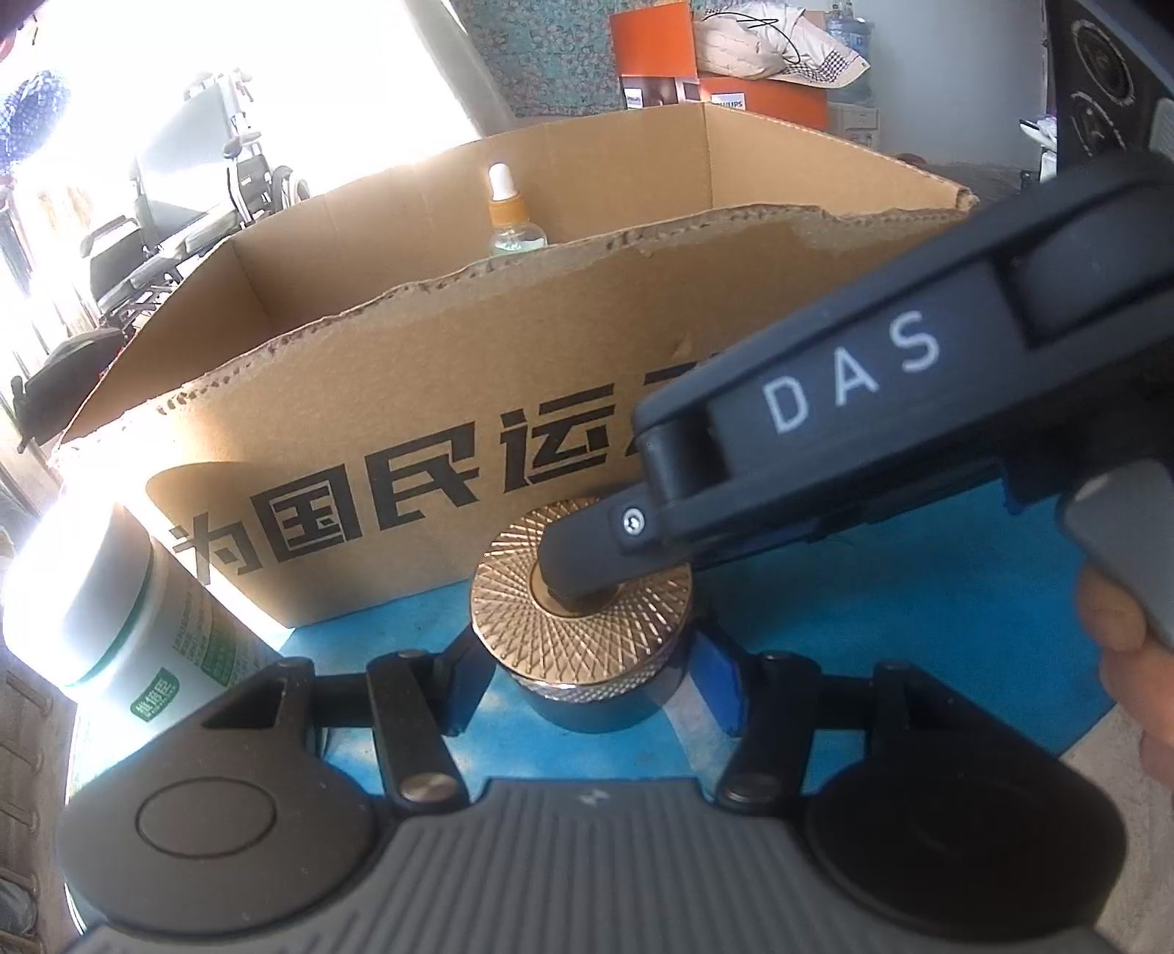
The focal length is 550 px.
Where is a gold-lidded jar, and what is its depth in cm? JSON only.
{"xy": [601, 647], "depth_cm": 12.3}
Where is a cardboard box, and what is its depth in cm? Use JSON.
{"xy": [328, 452], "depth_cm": 14.0}
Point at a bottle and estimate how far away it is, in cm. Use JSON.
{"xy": [515, 233], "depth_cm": 27.1}
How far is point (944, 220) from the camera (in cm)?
13.0
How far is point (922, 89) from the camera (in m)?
1.732
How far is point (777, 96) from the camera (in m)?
1.080
